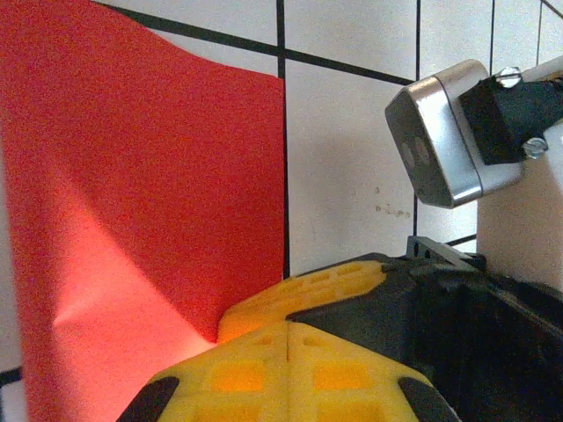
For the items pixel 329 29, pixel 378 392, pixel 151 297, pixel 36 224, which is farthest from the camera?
pixel 329 29

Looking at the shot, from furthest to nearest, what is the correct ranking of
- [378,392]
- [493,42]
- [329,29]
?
[493,42], [329,29], [378,392]

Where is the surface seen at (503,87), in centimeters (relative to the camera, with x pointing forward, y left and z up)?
(9.1, -5.9, 3.3)

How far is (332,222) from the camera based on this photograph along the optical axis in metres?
0.17

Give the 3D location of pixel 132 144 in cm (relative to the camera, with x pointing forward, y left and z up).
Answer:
(10.7, 4.5, 2.1)

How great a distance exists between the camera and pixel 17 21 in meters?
0.09

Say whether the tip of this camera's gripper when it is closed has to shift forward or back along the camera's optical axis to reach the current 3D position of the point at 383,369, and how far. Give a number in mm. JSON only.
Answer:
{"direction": "back", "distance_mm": 27}

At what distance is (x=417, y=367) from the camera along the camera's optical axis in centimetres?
10.3

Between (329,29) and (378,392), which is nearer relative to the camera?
(378,392)

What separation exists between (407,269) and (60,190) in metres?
0.11

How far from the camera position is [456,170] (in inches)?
4.02

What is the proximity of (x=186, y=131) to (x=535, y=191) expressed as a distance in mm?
108

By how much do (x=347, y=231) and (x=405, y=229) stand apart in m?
0.05

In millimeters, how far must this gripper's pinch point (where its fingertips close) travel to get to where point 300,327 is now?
11

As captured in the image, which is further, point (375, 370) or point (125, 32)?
point (125, 32)

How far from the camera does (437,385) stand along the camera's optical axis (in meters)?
0.10

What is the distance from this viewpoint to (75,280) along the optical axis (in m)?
0.10

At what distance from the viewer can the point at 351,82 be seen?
0.17m

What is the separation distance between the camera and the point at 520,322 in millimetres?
87

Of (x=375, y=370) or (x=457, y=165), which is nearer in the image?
(x=375, y=370)

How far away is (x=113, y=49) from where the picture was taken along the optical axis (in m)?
0.10

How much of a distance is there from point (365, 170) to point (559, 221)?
0.308 ft

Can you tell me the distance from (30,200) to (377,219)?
0.15m

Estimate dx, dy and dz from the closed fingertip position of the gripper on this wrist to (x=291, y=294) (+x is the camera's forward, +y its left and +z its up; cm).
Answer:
(3.2, -0.3, 0.5)

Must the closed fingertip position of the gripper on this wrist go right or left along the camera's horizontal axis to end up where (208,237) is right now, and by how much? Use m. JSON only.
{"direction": "left", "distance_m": 0.027}

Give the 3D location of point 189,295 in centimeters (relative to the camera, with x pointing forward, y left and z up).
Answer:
(12.3, 3.2, -2.9)

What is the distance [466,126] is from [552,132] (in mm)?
20
